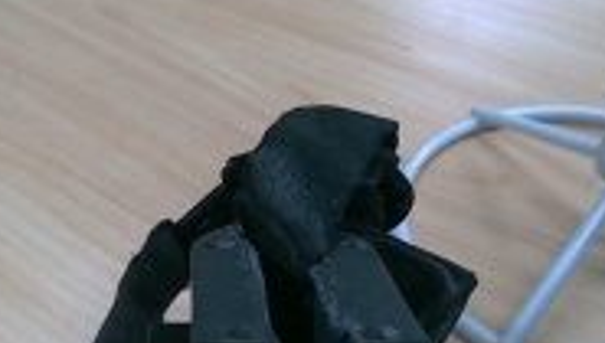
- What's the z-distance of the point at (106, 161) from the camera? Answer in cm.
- 26.2 centimetres
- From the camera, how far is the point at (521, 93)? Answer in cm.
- 30.6 centimetres
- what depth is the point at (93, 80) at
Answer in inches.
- 12.0 inches
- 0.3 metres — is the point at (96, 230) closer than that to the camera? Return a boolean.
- true
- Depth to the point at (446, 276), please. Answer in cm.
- 11.0 centimetres
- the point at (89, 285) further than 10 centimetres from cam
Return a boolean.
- true
